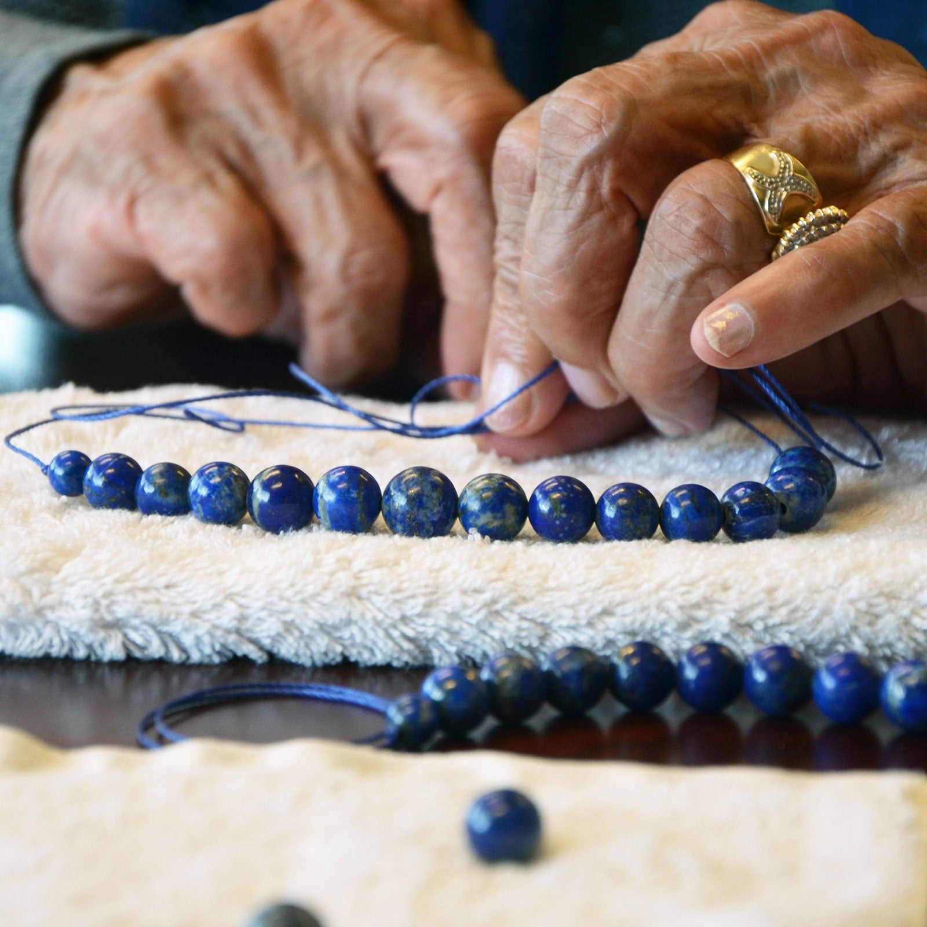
Question: how far the point at 886,384 from the lapis lazuli bead seen at 420,503
I need it in cm. A rough figure will do.
Answer: Roughly 14 cm.

Question: What distance separates the lapis lazuli bead seen at 420,503 from the camera in cm? A rough figure will do.
Answer: Roughly 30 cm.

Question: Check whether the point at 638,170 lies at a greater depth than the point at 425,741.
Answer: Yes.

Question: How far from the camera would you say the point at 886,384 is in cm? A rough figure will do.
Answer: Roughly 39 cm.

Question: distance from the point at 916,88 to the point at 425,741 in cm? A rough figure will do.
Answer: Roughly 20 cm.

